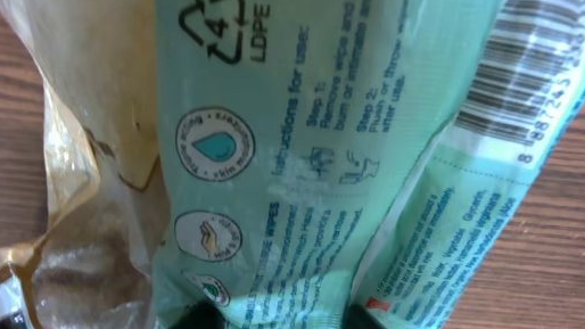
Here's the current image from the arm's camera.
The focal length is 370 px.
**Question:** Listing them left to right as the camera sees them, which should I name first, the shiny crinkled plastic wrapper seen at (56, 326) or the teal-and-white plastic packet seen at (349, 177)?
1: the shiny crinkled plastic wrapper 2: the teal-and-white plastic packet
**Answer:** 1

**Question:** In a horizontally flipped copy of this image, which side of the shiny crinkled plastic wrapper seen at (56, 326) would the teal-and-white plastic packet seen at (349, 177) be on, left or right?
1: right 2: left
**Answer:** 2

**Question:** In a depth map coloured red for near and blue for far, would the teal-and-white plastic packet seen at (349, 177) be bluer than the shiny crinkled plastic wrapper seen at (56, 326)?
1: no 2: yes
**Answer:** 1

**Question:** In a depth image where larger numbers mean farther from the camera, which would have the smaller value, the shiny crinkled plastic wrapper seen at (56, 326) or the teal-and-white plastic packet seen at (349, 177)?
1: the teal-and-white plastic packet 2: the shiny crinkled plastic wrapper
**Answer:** 1

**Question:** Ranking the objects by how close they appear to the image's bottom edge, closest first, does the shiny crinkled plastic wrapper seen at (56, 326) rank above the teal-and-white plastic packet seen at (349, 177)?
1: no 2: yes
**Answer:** 2

